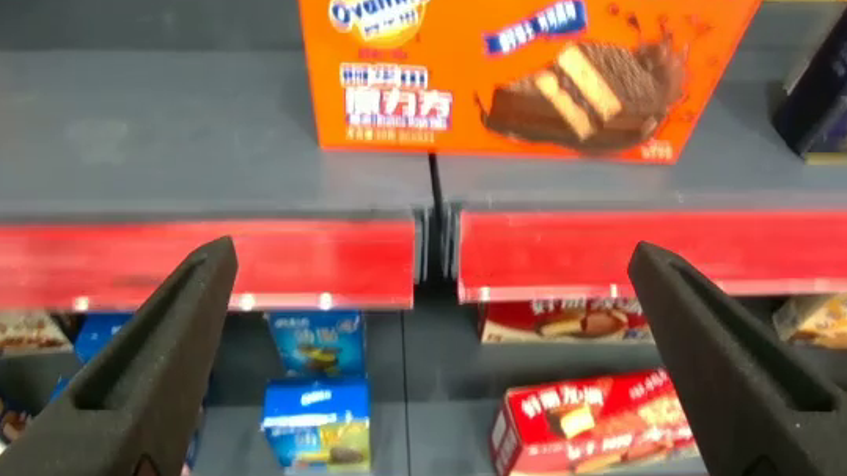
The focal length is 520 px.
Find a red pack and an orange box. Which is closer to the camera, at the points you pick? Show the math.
Red pack: pixel (579, 428), depth ~ 46.8 cm
Orange box: pixel (544, 73), depth ~ 21.5 cm
Comparison: 21.5 < 46.8
Closer: orange box
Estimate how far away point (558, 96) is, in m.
0.222
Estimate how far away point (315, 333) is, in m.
0.501
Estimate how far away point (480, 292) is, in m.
0.242
